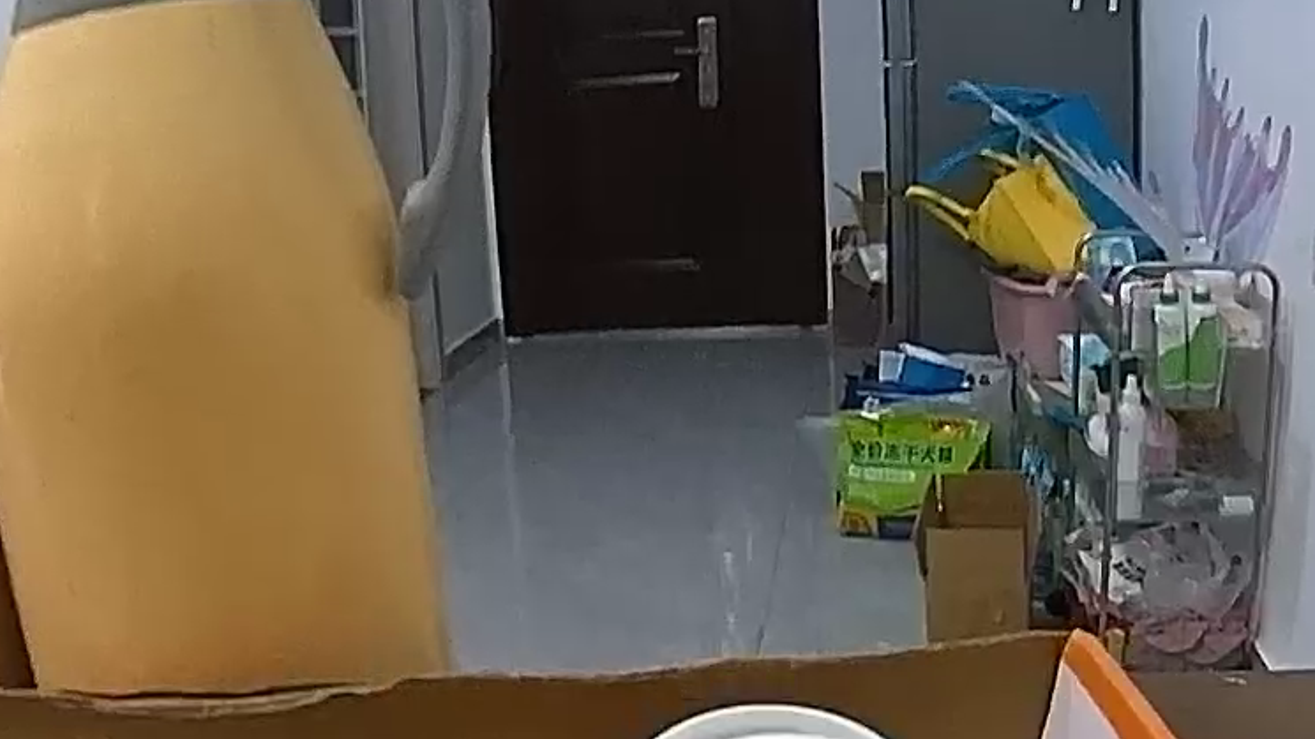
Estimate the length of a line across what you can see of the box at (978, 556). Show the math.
Actual size ~ 18.3 cm
Edge pixels: (916, 556), (1031, 556)
Size in pixels = 1031 - 916 = 115 px
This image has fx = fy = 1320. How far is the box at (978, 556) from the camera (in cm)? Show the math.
Distance from the camera = focal length * actual size / size in pixels = 1320 * 18.3 / 115 = 210.1 cm
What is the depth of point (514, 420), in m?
3.817
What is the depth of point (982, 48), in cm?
272.5
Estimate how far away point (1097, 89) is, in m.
2.727
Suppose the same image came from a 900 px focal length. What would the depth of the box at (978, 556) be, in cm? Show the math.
Distance from the camera = focal length * actual size / size in pixels = 900 * 18.3 / 115 = 143.2 cm
